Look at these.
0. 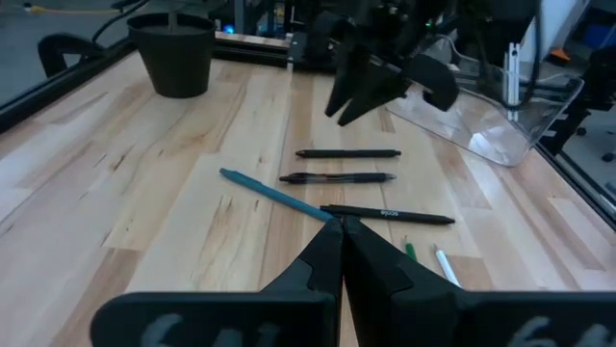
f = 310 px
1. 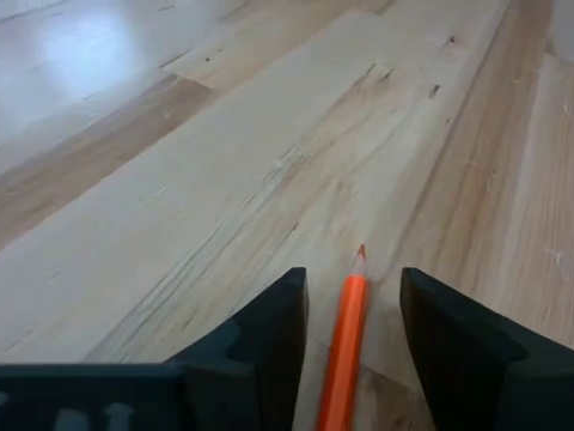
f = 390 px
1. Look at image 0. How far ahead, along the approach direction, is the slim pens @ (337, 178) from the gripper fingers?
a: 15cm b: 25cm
b: 25cm
